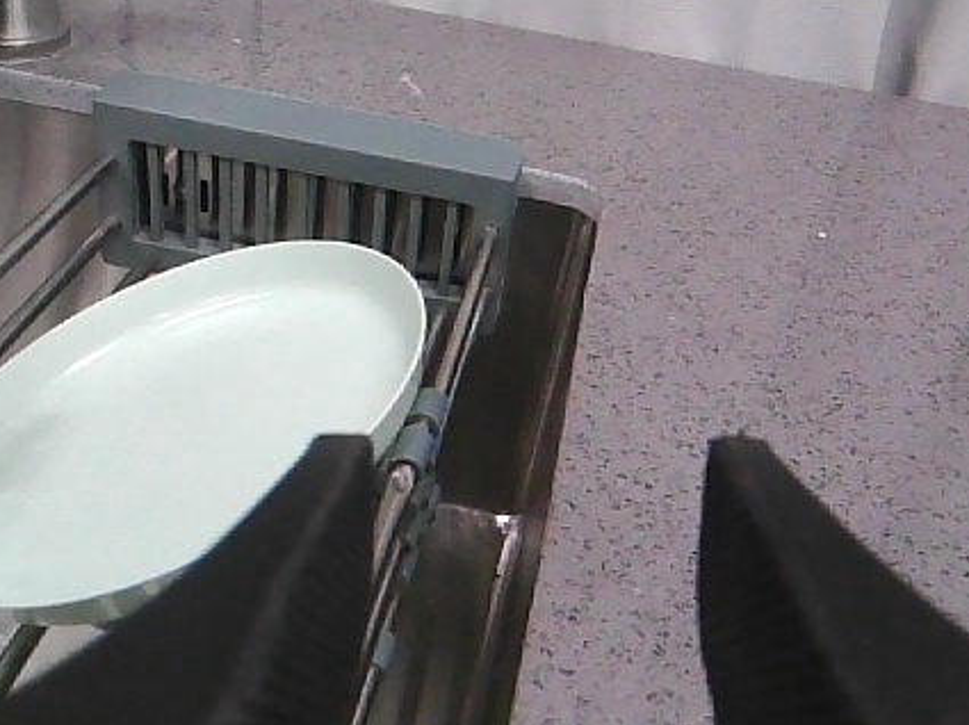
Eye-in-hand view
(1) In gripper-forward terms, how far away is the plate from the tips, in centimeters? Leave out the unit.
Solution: 26.8
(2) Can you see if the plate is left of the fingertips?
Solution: yes
